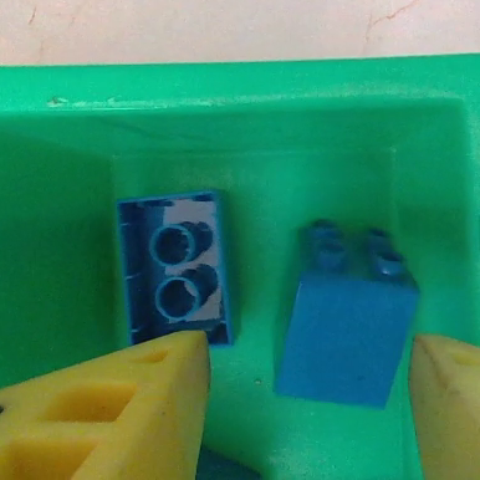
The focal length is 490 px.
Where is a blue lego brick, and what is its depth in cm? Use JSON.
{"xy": [353, 309], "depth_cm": 12.9}
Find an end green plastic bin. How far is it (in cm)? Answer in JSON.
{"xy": [25, 156], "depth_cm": 11.8}
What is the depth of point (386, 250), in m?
0.142
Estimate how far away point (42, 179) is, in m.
0.125
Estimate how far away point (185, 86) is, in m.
0.095
